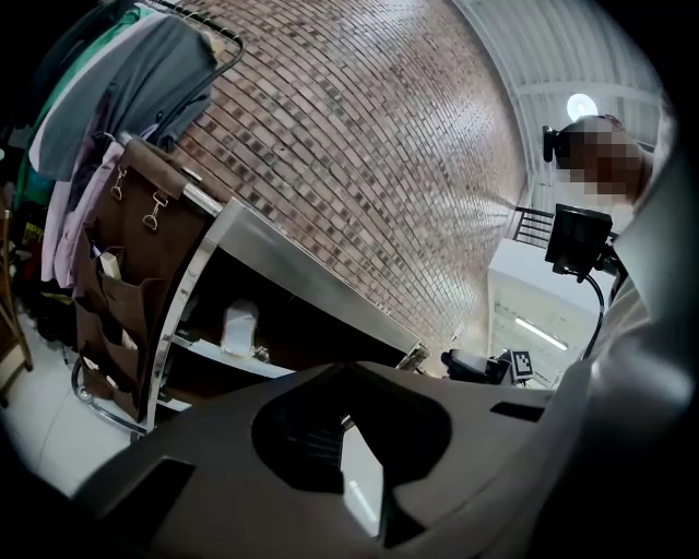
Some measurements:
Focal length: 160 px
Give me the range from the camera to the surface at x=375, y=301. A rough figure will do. 113 cm
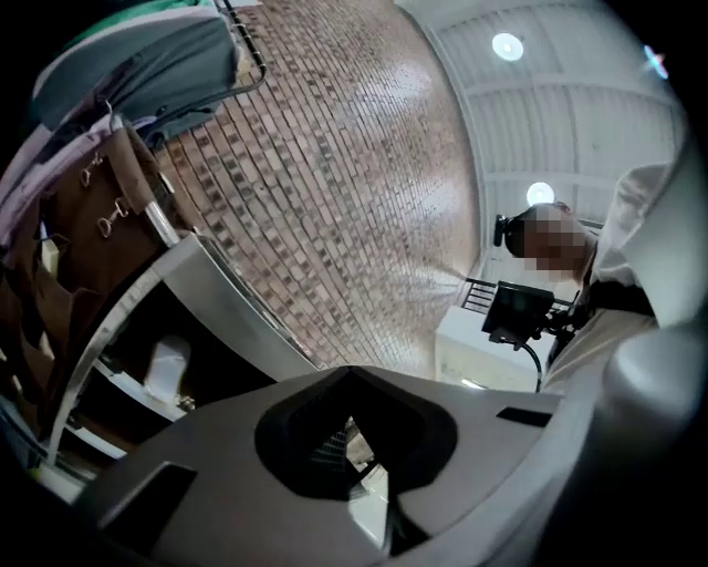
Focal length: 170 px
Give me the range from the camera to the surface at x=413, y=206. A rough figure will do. 132 cm
